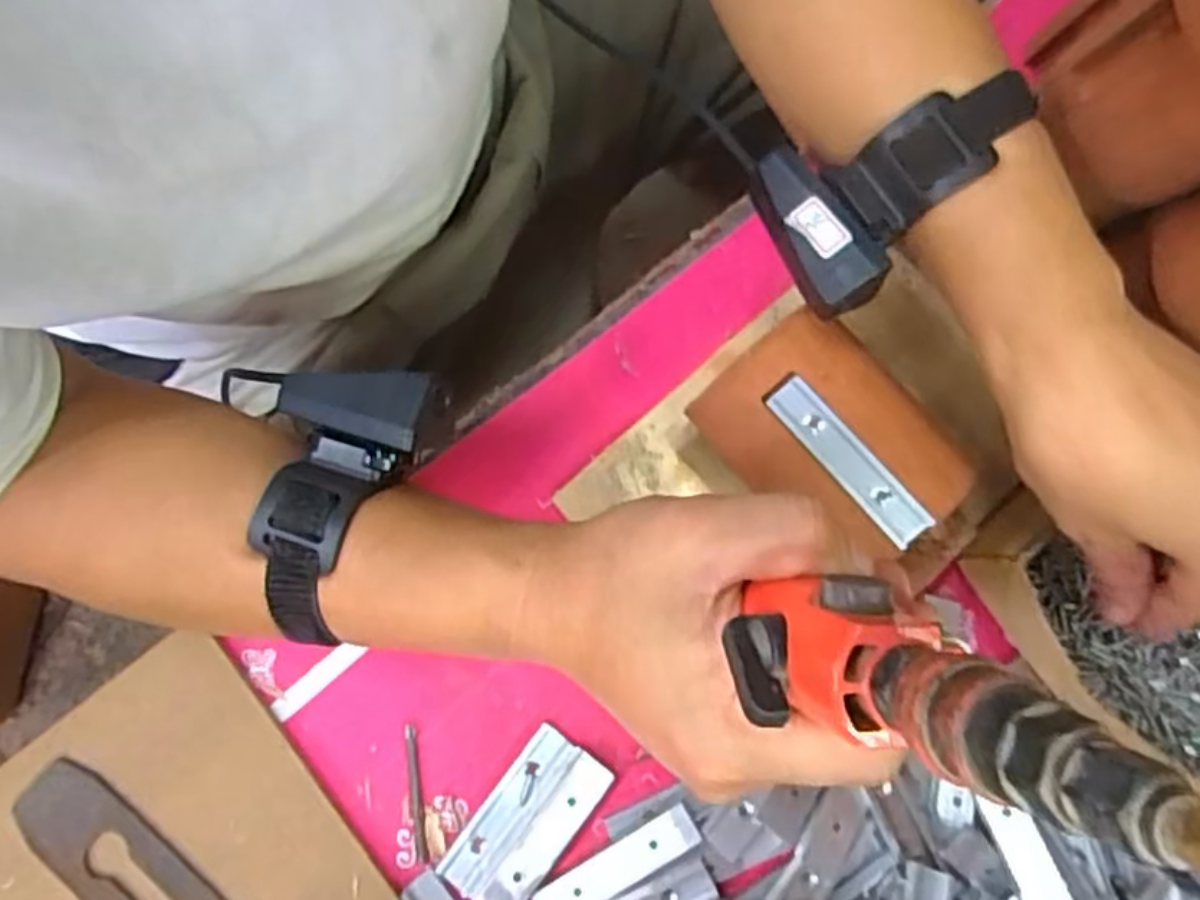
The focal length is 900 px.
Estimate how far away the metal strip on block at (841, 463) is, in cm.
37.5
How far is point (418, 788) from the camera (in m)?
0.413
